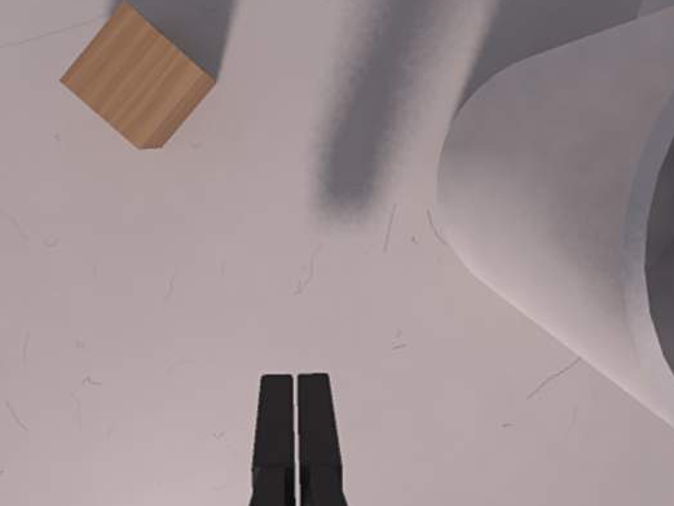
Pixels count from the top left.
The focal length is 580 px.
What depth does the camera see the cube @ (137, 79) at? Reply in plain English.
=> The cube @ (137, 79) sits 14.1 centimetres from the camera.
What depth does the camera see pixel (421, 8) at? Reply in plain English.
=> Pixel (421, 8) sits 16.8 centimetres from the camera.
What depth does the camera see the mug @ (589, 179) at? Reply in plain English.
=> The mug @ (589, 179) sits 8.8 centimetres from the camera.
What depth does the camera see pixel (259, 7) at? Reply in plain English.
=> Pixel (259, 7) sits 16.5 centimetres from the camera.
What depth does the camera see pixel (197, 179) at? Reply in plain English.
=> Pixel (197, 179) sits 17.3 centimetres from the camera.
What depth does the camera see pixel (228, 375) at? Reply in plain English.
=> Pixel (228, 375) sits 18.5 centimetres from the camera.
